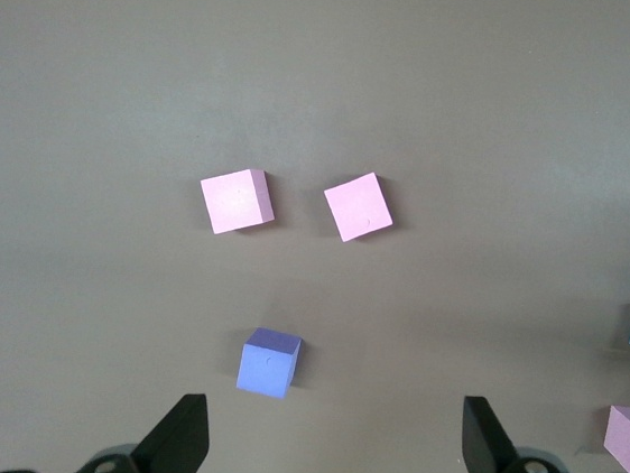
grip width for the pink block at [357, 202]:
5.8 centimetres.
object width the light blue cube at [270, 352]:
6.4 centimetres.
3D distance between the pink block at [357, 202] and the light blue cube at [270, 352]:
20.8 centimetres.
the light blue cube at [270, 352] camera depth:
52.3 centimetres.
